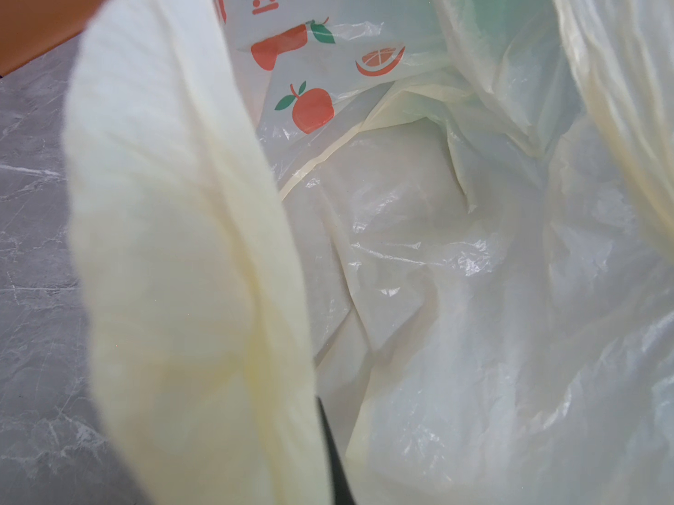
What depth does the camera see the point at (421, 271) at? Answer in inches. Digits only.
10.7

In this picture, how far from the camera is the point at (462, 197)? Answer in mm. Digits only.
295

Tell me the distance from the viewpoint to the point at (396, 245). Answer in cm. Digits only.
28.1

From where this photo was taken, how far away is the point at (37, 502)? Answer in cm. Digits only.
22.0

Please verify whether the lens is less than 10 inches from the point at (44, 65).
no

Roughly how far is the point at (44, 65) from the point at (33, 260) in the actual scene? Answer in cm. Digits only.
28.8

